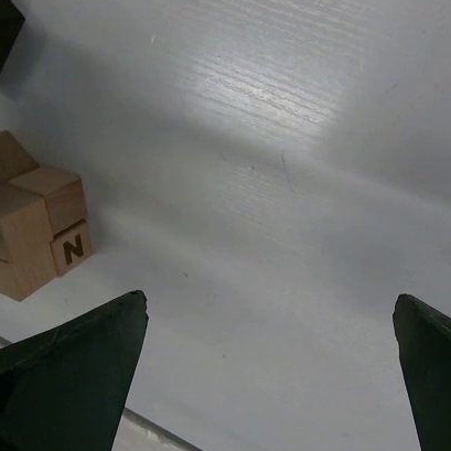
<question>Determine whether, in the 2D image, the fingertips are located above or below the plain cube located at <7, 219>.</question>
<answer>below</answer>
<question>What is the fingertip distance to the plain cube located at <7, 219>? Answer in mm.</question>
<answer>168 millimetres</answer>
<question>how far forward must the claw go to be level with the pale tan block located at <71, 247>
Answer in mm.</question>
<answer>100 millimetres</answer>
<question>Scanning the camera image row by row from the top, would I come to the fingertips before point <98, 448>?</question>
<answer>yes</answer>
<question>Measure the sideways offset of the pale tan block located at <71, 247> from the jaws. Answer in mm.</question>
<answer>136 millimetres left</answer>
